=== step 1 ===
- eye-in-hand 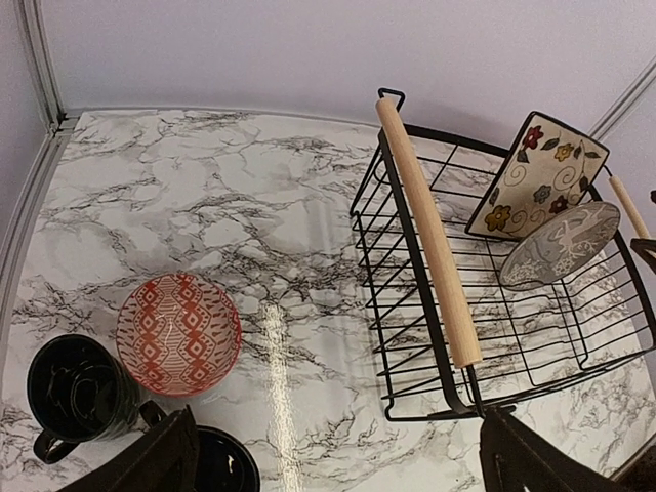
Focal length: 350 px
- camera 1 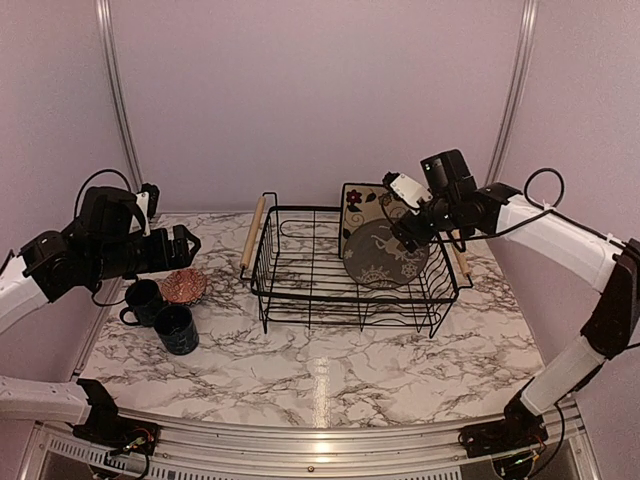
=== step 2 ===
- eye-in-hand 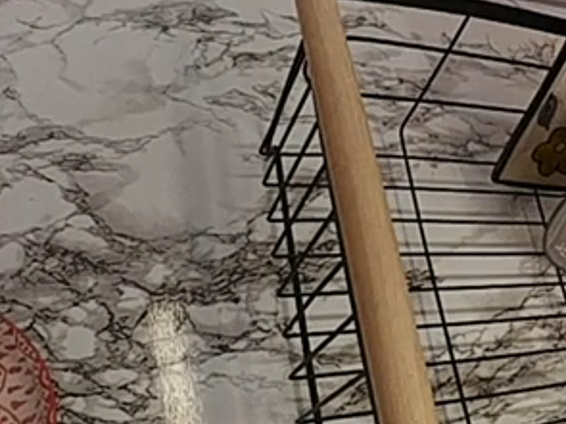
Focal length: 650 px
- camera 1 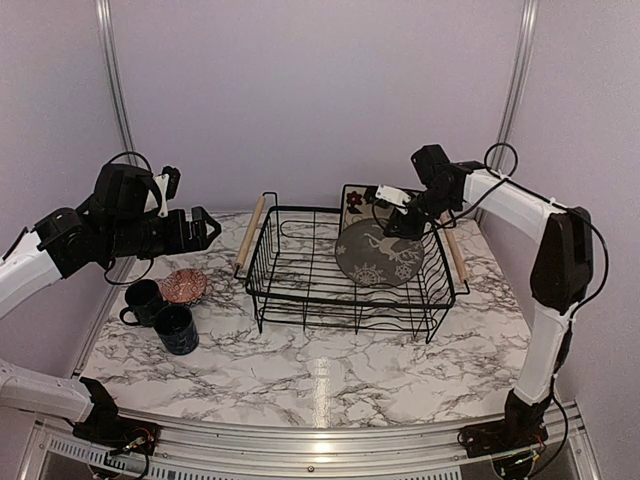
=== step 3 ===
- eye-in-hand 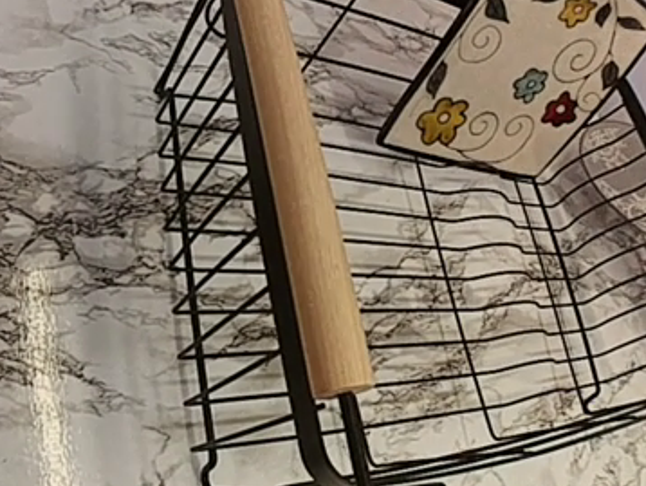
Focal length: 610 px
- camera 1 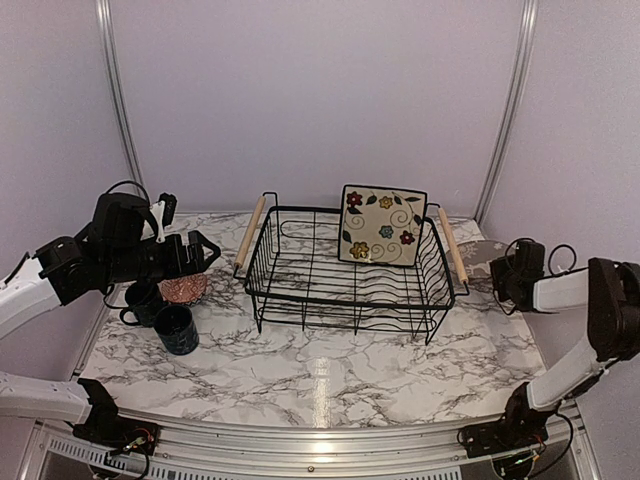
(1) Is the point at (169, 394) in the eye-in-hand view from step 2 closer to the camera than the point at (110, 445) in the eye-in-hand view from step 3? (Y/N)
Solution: N.
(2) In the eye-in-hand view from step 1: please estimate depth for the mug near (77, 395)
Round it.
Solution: About 25 cm.
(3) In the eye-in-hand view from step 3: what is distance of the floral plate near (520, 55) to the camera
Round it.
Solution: About 47 cm.
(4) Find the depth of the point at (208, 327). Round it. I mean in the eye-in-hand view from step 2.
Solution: About 40 cm.
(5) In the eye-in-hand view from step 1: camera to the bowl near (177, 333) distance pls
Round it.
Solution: About 32 cm.
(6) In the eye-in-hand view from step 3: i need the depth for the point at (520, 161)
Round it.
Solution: About 57 cm.
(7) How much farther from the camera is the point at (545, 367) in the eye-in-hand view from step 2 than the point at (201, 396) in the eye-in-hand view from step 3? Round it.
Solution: 12 cm.
